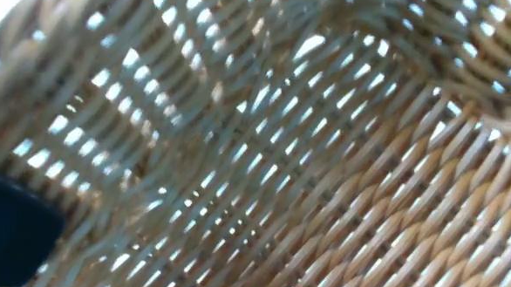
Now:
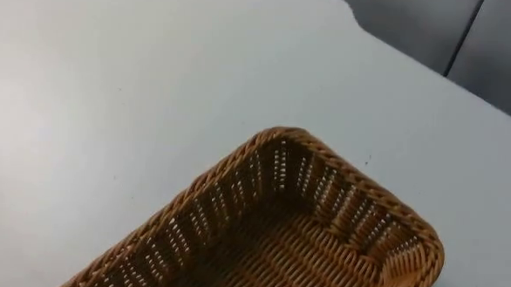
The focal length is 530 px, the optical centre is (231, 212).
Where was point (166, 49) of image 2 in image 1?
out of view
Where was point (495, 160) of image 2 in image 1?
out of view
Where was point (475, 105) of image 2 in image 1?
out of view
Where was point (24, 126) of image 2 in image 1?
out of view
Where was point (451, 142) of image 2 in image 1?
out of view
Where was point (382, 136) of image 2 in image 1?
out of view
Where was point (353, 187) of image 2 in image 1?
out of view
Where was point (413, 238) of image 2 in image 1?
out of view
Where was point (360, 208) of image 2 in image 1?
out of view
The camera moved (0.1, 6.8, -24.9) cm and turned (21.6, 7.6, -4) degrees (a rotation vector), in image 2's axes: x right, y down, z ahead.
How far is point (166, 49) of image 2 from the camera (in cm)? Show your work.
Same point in image 1: out of view, so can't triangulate
Depth ≈ 64.9 cm
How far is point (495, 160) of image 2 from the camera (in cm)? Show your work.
Same point in image 1: out of view, so can't triangulate
Depth ≈ 57.9 cm
